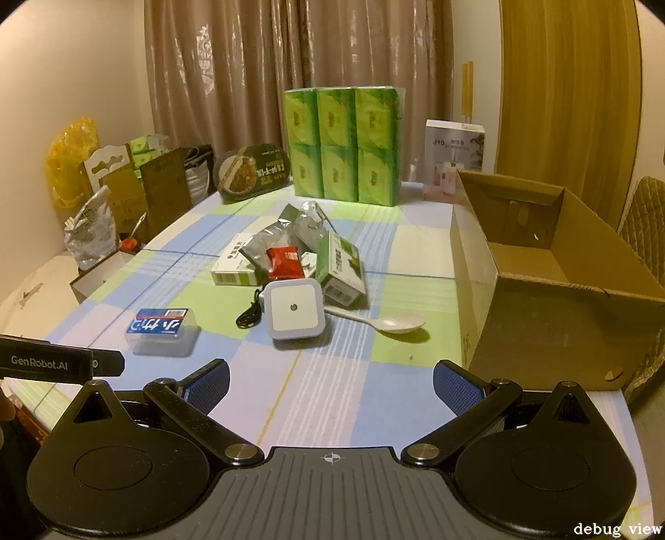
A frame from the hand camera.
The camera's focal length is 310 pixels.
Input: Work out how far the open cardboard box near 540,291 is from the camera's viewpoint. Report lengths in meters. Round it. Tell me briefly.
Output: 0.20 m from the camera.
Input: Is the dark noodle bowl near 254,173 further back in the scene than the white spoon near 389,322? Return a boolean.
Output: True
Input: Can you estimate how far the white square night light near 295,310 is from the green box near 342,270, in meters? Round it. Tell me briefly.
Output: 0.08 m
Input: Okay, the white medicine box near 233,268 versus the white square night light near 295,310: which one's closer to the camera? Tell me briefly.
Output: The white square night light is nearer.
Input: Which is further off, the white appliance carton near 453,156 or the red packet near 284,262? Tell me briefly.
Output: The white appliance carton, it's more distant.
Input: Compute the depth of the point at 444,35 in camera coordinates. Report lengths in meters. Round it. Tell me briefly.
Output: The camera is 1.08 m from the point at 444,35.
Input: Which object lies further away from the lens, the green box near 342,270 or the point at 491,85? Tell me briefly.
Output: The point at 491,85 is the farther one.
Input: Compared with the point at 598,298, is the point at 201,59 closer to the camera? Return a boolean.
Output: False
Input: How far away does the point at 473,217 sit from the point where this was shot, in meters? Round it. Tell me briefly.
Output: Its depth is about 0.30 m.
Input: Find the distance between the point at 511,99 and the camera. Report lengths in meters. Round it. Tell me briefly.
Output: Approximately 0.59 m.
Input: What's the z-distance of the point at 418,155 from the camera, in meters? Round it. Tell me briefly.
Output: I'd say 1.44 m.
